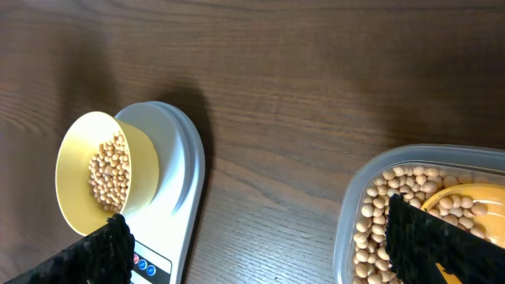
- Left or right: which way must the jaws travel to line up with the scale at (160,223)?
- Easy: left.
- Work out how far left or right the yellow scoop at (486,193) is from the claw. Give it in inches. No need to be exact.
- It's 5 inches to the right.
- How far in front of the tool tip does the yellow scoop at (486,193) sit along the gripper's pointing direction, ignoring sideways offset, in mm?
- I'd say 40 millimetres.
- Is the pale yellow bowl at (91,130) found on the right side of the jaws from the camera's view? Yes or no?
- No.
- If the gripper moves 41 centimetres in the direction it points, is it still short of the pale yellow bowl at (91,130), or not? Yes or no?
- No.
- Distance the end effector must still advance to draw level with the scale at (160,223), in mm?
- 143 millimetres ahead.
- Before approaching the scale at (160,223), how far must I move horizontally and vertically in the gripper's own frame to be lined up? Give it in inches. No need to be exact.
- Move the gripper 4 inches to the left and 5 inches down.
